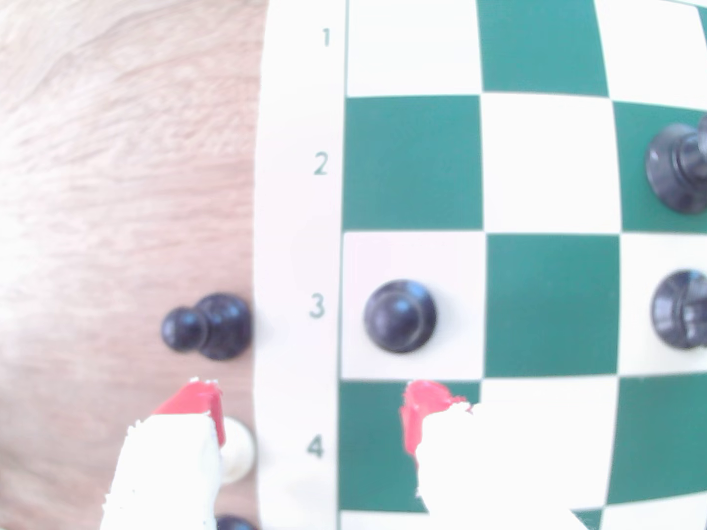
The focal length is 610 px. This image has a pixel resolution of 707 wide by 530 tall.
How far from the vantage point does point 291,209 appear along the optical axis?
0.161 meters

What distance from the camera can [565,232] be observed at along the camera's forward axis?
0.486 feet

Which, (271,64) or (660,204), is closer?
(660,204)

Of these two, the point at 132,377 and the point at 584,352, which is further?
the point at 132,377

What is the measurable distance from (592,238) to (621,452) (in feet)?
0.192

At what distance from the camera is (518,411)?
5.80 inches

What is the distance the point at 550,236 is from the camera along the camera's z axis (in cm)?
14.9

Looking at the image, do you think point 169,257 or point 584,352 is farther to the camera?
point 169,257

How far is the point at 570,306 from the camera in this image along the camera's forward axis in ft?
0.482

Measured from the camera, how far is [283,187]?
0.161 metres

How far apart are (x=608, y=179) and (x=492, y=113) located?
3.6 centimetres

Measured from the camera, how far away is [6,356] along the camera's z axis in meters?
0.176

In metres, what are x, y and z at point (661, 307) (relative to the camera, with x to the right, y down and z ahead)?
(0.080, 0.011, 0.138)

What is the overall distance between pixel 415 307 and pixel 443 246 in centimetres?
2.0

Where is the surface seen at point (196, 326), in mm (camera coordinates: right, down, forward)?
(-36, 14, 136)

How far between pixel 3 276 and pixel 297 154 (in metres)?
0.113

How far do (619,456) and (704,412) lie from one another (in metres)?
0.029

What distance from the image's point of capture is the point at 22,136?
18.0 centimetres

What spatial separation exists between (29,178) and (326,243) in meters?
0.108

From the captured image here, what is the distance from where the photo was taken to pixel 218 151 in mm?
166

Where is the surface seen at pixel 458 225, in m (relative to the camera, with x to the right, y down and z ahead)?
(0.027, -0.010, 0.153)
